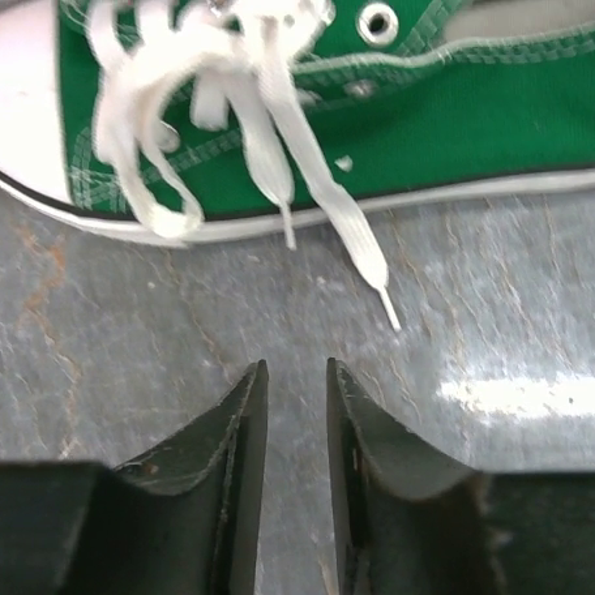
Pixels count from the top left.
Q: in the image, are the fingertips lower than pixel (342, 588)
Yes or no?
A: No.
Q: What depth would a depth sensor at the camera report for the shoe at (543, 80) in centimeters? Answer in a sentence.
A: The shoe at (543, 80) lies at roughly 13.9cm from the camera.
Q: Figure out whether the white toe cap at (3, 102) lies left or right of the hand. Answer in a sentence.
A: Horizontally, the white toe cap at (3, 102) is offset from the gripper to the left.
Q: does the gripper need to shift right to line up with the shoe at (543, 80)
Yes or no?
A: Yes.
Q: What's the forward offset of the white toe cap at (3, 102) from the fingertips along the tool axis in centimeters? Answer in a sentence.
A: The axial distance from the jaws to the white toe cap at (3, 102) is 8.4cm.
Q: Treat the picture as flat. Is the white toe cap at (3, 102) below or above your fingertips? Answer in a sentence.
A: The white toe cap at (3, 102) appears above the fingertips in the picture.
